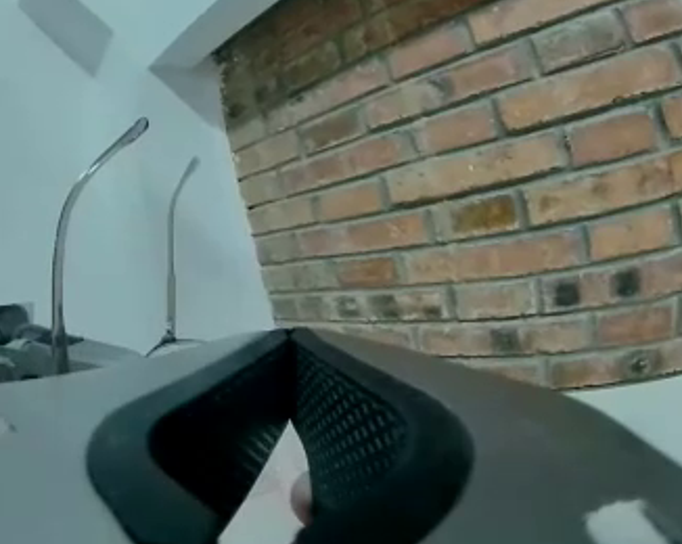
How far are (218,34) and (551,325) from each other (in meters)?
0.70

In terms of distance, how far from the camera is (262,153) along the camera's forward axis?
557 millimetres

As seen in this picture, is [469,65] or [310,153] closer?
[469,65]

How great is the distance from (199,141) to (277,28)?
273 mm

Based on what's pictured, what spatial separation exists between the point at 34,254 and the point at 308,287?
46.4cm

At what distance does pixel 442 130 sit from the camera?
15.64 inches

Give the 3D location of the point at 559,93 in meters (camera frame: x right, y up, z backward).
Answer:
(0.285, 0.202, -0.318)

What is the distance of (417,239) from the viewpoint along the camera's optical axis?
463 mm

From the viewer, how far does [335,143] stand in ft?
1.56

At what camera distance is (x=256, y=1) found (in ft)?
1.19

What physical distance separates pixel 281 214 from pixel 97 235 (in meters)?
0.33

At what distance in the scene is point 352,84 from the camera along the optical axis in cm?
43.0

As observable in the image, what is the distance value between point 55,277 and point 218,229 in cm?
30.2

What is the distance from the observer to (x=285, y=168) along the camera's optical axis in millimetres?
540

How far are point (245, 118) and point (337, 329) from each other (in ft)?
1.46

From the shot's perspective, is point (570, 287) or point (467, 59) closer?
point (467, 59)

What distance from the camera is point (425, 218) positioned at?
1.466 ft

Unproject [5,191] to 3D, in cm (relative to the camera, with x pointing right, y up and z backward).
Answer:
(-50.4, 8.3, -31.1)

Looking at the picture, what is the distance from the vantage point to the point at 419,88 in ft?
1.28

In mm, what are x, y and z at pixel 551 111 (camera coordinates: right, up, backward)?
(273, 181, -330)

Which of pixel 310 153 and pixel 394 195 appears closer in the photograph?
pixel 394 195
